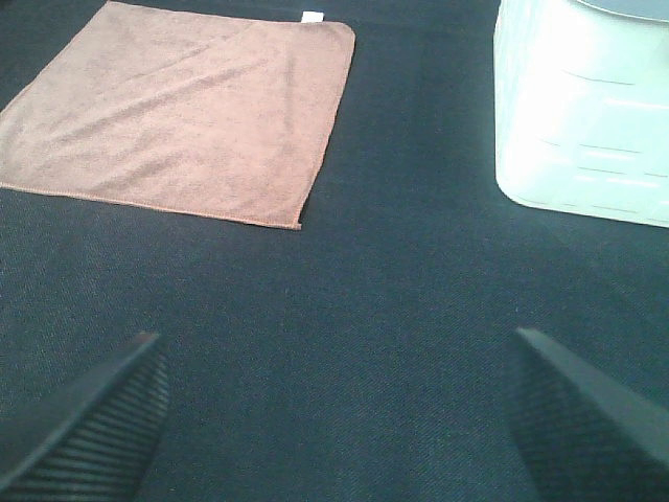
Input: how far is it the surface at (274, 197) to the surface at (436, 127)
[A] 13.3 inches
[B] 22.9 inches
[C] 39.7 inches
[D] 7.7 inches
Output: [D] 7.7 inches
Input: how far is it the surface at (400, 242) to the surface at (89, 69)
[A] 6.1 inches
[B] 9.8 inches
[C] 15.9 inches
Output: [C] 15.9 inches
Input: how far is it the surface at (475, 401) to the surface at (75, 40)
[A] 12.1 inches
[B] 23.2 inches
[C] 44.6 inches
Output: [B] 23.2 inches
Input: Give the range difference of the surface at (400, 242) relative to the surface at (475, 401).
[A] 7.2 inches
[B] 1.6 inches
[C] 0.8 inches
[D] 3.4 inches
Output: [D] 3.4 inches
